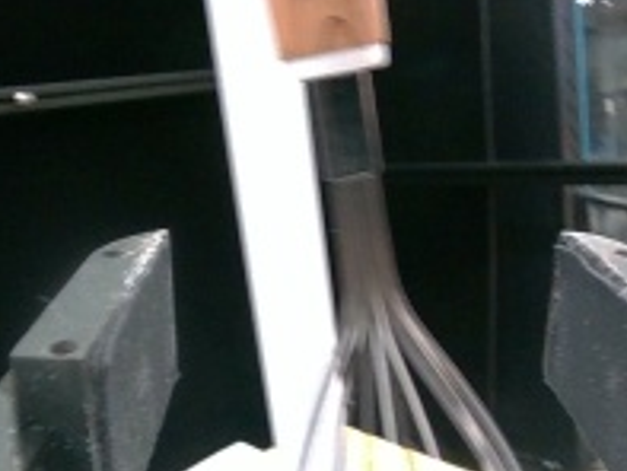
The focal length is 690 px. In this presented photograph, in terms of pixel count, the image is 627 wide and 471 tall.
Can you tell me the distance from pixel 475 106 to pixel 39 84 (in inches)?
29.98

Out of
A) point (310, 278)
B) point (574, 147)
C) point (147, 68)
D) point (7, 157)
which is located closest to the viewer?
point (310, 278)

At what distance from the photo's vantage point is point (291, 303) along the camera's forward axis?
0.552ft

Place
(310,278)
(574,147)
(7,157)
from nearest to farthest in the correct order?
(310,278), (7,157), (574,147)

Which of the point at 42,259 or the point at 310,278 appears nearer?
the point at 310,278

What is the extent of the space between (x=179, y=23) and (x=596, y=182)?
783 mm

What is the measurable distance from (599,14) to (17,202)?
1.215m

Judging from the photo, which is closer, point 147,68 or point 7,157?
point 7,157

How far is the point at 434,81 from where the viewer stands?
4.241ft

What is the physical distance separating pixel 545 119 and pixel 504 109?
8.5 centimetres

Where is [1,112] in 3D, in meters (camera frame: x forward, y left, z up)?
(1.041, 0.471, 0.185)

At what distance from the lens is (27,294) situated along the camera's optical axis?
1.159m

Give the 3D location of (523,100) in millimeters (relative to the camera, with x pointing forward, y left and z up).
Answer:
(1391, -419, 271)

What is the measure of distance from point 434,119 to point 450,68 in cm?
9.8

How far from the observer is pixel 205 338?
1.387 m

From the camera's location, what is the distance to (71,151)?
117.6cm

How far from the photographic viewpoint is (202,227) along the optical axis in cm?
135.2

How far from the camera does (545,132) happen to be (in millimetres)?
1384

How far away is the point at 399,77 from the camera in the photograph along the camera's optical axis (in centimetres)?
131.5

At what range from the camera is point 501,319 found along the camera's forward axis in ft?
4.855

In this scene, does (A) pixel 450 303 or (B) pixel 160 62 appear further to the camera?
(A) pixel 450 303

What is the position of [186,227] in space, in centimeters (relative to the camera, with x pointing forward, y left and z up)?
(133.2, 24.5, 1.5)

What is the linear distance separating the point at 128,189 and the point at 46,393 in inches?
48.10
